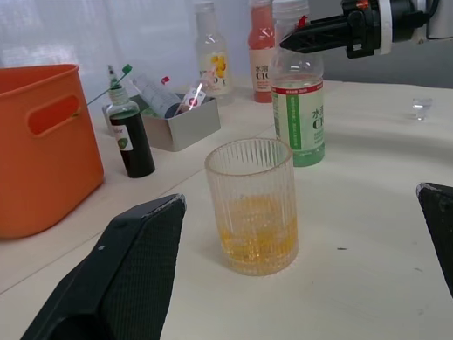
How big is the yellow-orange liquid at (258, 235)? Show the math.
Physical size: about 6.2 cm
Edge pixels: (222, 243), (297, 227)
Apparent size = sqrt((297 - 222)^2 + (243 - 227)^2) = 77 px
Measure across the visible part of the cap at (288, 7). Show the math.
Physical size: about 3.9 cm
Edge pixels: (273, 9), (308, 5)
Apparent size = sqrt((308 - 273)^2 + (9 - 5)^2) = 35 px
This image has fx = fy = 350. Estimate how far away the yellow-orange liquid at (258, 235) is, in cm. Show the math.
Distance from the camera = focal length * physical size / apparent size = 350 * 6.2 / 77 = 28.2 cm
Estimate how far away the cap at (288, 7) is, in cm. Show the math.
Distance from the camera = focal length * physical size / apparent size = 350 * 3.9 / 35 = 39.0 cm
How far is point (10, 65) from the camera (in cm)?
68.6
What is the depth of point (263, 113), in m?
0.633
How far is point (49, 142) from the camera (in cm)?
34.7
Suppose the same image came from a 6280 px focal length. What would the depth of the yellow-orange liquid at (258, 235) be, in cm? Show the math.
Distance from the camera = focal length * physical size / apparent size = 6280 * 6.2 / 77 = 505.7 cm
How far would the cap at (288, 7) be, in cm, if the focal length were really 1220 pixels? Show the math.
Distance from the camera = focal length * physical size / apparent size = 1220 * 3.9 / 35 = 135.9 cm
